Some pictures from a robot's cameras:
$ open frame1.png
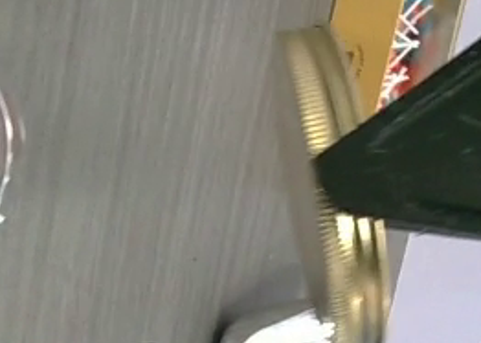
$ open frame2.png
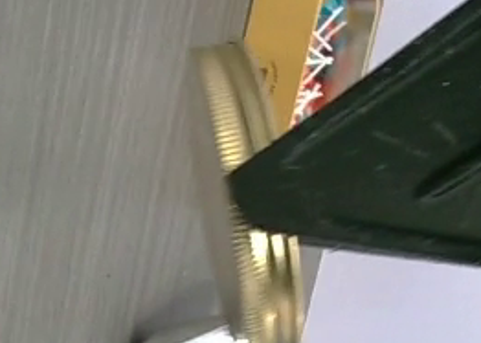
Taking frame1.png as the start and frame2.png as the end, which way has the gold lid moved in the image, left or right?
Left.
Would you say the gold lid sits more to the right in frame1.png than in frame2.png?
Yes.
